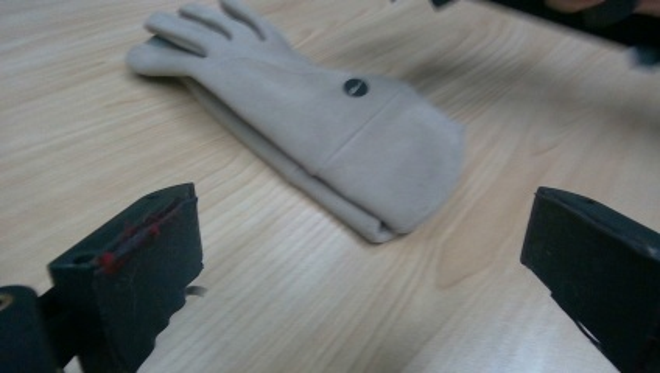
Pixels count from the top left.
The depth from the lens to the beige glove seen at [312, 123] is 18.6 cm.
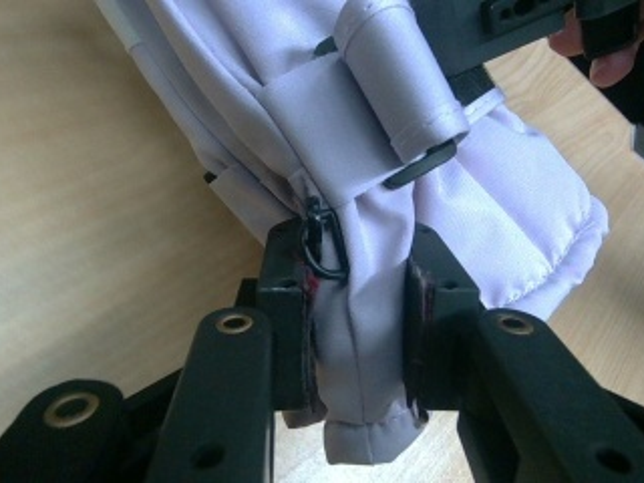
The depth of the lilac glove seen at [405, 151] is 8.1 cm.
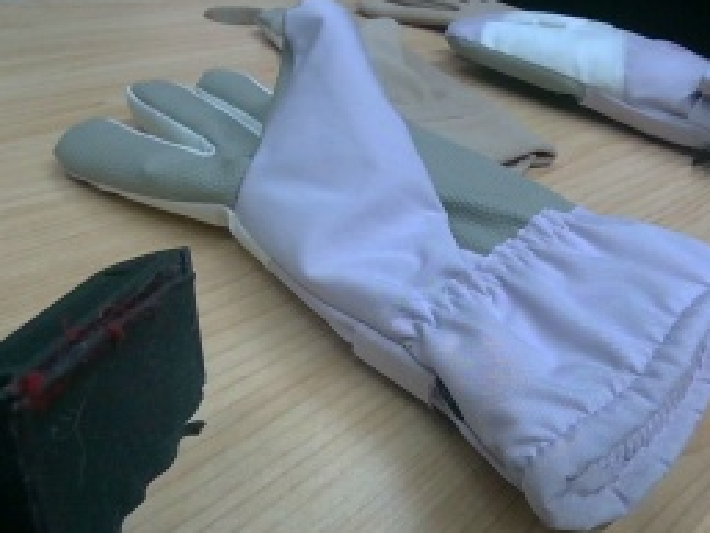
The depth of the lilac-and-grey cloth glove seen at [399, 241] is 18.0 cm.
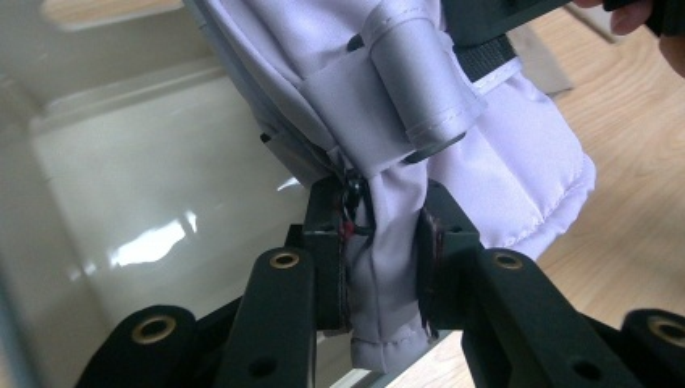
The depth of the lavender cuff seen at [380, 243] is 8.8 cm.
